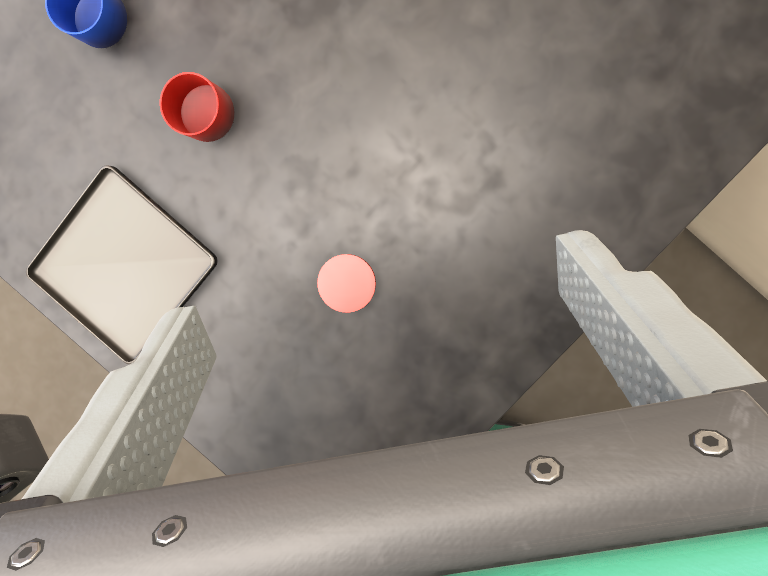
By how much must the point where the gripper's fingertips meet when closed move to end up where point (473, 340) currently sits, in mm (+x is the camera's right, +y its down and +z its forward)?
(97, 53, 407)

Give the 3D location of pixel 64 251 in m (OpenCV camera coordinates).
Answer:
(-0.357, -0.041, 0.601)

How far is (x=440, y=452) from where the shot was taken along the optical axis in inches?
2.95

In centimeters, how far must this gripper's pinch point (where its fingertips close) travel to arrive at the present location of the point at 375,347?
42.3

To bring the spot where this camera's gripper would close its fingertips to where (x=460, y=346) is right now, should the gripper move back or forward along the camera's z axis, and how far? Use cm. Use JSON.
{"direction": "forward", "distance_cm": 40.9}

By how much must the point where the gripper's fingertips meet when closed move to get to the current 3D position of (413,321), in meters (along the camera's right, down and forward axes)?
(0.034, 0.033, 0.411)

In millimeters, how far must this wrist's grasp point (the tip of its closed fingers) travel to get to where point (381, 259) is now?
408

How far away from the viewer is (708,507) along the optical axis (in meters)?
0.060

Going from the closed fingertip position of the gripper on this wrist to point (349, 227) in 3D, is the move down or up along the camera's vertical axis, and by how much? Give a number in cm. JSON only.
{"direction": "up", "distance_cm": 6.7}

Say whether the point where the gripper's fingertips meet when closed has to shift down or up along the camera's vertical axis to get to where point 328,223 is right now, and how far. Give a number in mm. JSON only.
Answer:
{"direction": "up", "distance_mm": 72}

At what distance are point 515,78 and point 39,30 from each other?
1.666ft

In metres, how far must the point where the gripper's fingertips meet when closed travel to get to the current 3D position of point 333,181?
0.422

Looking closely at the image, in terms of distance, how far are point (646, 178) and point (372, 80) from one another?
0.293m

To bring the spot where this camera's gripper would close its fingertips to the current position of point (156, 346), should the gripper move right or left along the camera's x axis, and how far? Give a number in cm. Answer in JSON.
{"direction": "left", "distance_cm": 5.9}

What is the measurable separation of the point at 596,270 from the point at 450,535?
0.296 ft

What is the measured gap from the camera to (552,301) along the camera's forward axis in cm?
56.0

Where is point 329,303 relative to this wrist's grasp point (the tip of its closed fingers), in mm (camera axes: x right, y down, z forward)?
(-56, 13, 410)

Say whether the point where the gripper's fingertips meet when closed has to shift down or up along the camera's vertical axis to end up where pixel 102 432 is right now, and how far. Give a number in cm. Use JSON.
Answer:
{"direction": "down", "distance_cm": 2.8}

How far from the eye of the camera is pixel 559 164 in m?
0.544

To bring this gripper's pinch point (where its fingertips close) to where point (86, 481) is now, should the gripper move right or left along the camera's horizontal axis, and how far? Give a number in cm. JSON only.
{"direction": "left", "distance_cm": 5.6}
